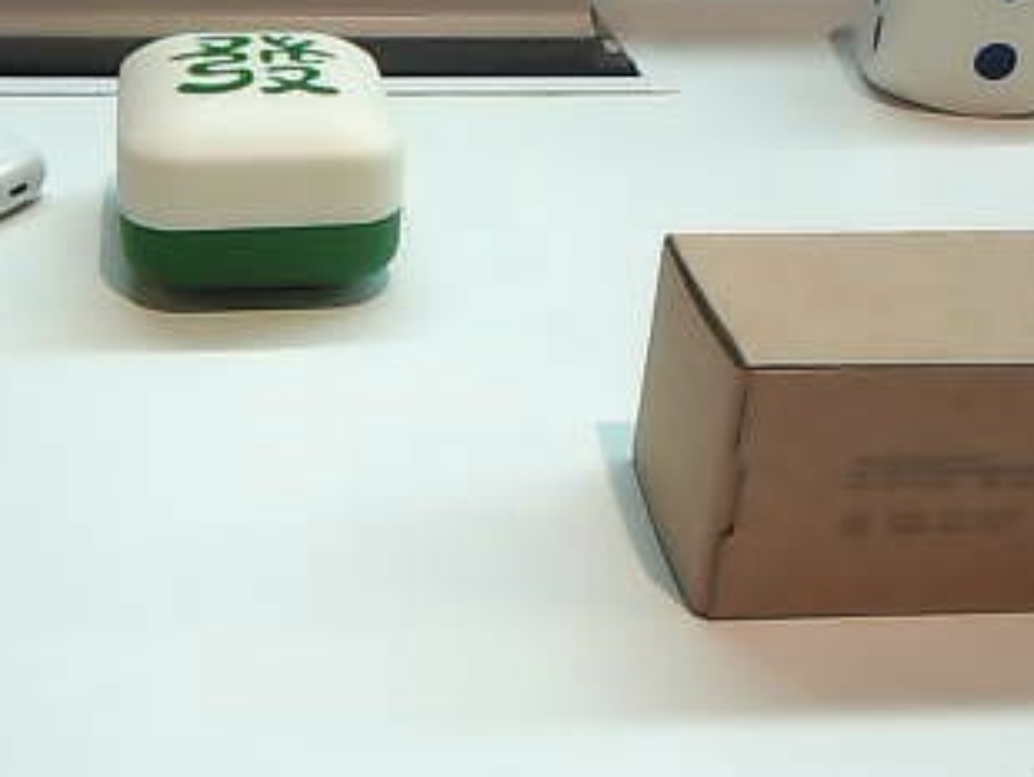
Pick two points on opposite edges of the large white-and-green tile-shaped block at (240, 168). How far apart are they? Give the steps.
Real size: about 8.4 cm
Endpoints: (115, 168), (401, 168)
Size in the image = 401 - 115 = 286 px
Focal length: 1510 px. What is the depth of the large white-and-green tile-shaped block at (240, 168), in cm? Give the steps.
Distance from the camera = focal length * real size / size in the image = 1510 * 8.4 / 286 = 44.3 cm
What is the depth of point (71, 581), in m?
0.351
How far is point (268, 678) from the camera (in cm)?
32.5
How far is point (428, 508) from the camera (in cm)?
37.7
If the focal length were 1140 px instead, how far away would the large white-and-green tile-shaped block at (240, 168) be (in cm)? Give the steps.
Distance from the camera = focal length * real size / size in the image = 1140 * 8.4 / 286 = 33.5 cm
